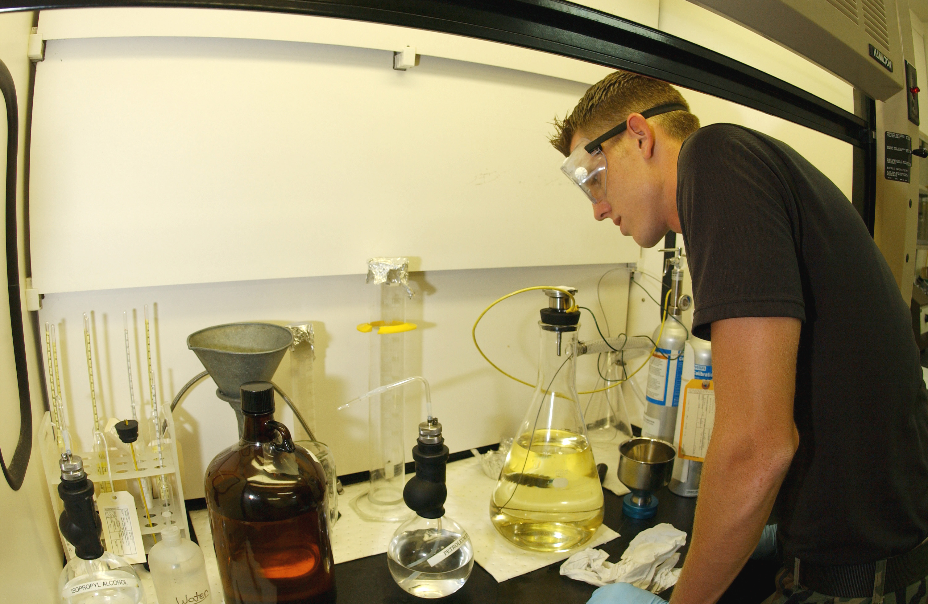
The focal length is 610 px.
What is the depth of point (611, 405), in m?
1.418
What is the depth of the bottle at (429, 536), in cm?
92.0
